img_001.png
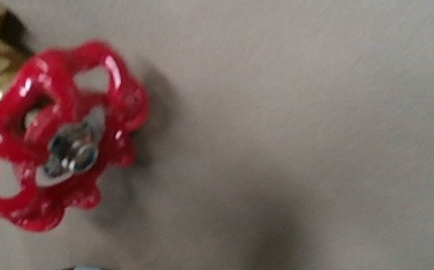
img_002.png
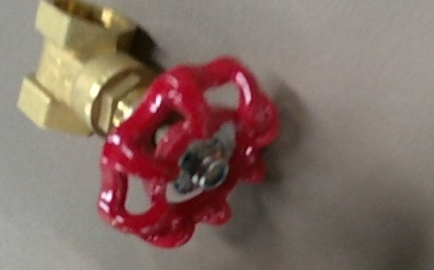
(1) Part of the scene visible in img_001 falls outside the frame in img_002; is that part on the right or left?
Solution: right
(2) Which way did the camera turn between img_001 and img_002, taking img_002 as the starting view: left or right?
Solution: right
